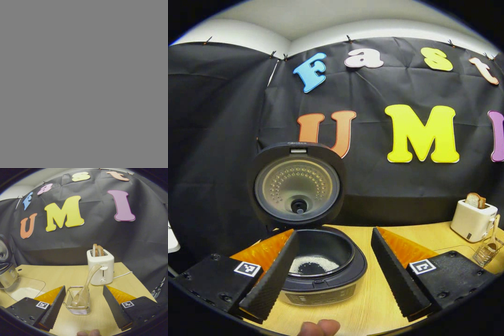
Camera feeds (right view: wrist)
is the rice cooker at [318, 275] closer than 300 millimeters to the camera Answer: Yes
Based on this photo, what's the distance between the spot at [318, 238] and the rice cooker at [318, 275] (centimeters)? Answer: 16.9
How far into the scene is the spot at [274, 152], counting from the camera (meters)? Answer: 0.263
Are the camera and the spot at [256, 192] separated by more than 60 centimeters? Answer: No
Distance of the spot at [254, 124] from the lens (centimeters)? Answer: 80.5
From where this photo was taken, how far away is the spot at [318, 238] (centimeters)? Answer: 34.6
